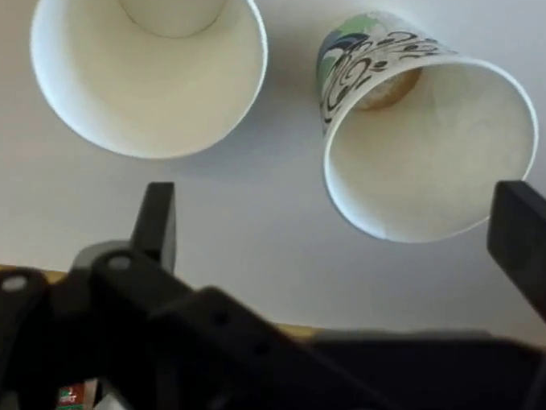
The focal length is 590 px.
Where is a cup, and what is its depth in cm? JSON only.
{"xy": [427, 109], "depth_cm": 31.7}
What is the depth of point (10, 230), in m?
0.401
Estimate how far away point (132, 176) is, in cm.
38.0
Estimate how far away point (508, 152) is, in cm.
24.9
